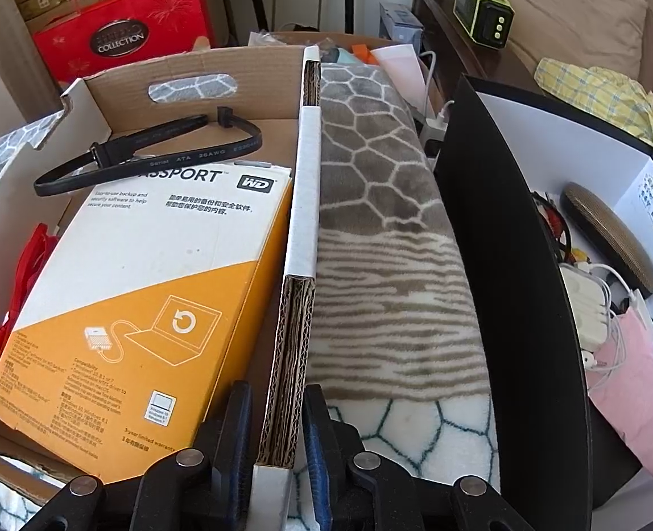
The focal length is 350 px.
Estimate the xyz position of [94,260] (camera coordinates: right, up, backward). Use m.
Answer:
(-0.096, 0.004, -0.123)

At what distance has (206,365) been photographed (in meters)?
0.104

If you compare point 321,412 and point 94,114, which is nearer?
point 321,412

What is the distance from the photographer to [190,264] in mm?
123

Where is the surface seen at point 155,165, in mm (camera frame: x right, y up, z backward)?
(-79, 50, -148)

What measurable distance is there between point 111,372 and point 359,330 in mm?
107

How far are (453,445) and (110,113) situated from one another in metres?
0.311

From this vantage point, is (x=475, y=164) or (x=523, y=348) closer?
(x=523, y=348)

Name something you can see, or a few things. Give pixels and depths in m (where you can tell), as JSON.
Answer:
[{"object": "cardboard box", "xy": [304, 242], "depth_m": 0.108}, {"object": "red cable", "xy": [16, 299]}, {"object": "black flat cable", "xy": [155, 162]}, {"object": "black-and-white bin", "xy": [511, 265], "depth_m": 0.187}]

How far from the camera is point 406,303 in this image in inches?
6.62

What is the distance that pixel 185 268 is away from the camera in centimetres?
12.2

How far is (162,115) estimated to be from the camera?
0.749 ft

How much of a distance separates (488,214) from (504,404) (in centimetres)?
12.1

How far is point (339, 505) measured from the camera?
0.062 meters

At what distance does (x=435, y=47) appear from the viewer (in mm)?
589

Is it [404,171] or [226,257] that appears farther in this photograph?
[404,171]

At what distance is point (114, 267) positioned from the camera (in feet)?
0.397

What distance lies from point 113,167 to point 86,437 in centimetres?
12.5
